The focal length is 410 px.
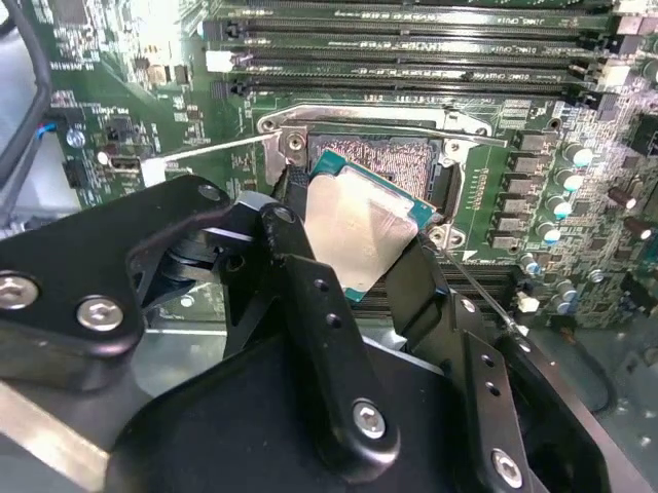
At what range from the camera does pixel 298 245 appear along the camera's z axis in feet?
0.33

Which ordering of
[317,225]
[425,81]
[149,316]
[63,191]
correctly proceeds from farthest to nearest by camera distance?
[149,316], [63,191], [425,81], [317,225]

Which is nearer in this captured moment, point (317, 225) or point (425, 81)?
point (317, 225)

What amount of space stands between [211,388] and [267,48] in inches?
5.46

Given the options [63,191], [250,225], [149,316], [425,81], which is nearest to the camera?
[250,225]

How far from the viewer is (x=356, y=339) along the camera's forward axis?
76 millimetres

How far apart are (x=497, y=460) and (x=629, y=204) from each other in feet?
0.56

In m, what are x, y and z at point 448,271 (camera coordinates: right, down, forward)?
(0.065, 0.015, 0.219)

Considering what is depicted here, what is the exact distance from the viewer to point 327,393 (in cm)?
6.2

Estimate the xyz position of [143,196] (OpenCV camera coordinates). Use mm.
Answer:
(-40, -11, 89)

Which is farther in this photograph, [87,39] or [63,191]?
[63,191]

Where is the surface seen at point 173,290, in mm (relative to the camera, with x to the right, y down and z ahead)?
(-37, 11, 97)

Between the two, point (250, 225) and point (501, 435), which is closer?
point (501, 435)

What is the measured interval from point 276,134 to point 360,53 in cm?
4.6

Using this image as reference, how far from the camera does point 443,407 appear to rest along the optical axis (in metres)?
0.08

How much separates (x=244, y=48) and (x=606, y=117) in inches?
6.11

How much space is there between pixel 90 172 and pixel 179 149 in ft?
0.15

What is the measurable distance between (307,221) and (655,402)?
0.19 m

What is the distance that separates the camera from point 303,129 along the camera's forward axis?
17.5 cm

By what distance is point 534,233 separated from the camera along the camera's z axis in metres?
0.21

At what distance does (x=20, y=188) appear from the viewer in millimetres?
151

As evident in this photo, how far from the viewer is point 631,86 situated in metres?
0.17

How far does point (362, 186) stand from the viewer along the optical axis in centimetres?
13.6
